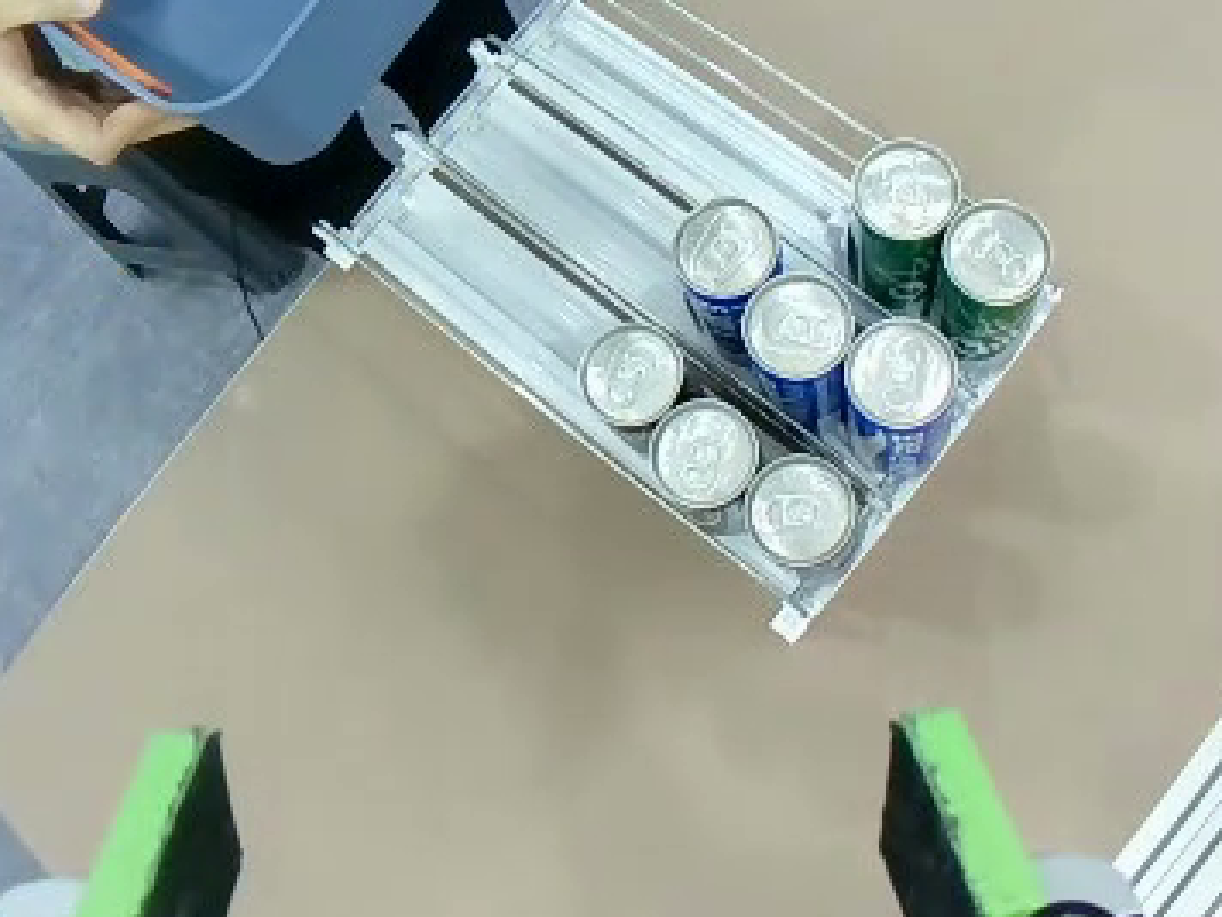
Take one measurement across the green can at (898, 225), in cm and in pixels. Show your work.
True span ~ 4.4 cm
Edge pixels: (852, 213), (942, 237)
Span in pixels = sqrt((942 - 852)**2 + (237 - 213)**2) = 93 px
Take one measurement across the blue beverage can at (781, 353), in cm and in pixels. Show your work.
True span ~ 4.6 cm
Edge pixels: (746, 353), (846, 353)
Span in pixels = 846 - 746 = 100 px
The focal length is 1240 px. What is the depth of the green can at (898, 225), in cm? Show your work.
Depth = focal length * true span / span in pixels = 1240 * 4.4 / 93 = 58.7 cm
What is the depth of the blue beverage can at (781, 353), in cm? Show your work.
Depth = focal length * true span / span in pixels = 1240 * 4.6 / 100 = 57.0 cm
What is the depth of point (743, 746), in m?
0.654
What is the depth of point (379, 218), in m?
0.780
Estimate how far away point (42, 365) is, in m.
1.859
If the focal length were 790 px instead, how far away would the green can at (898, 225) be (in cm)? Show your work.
Depth = focal length * true span / span in pixels = 790 * 4.4 / 93 = 37.4 cm
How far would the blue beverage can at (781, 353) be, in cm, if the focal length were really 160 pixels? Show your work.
Depth = focal length * true span / span in pixels = 160 * 4.6 / 100 = 7.4 cm
